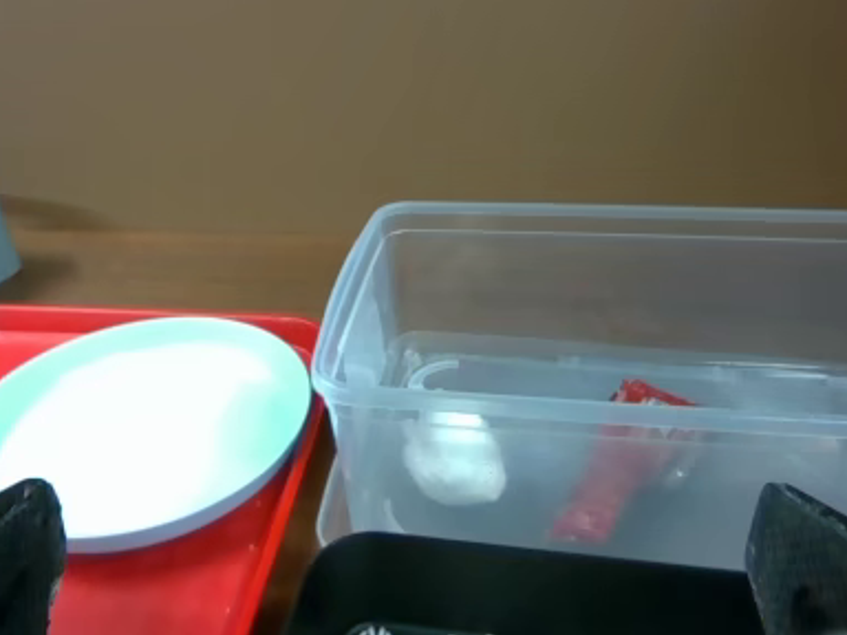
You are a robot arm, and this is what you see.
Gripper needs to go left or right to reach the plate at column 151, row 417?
Left
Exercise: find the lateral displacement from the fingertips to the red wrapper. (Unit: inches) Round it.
3 in right
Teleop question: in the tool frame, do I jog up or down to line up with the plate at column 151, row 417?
Down
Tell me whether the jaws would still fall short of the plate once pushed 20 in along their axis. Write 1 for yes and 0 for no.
0
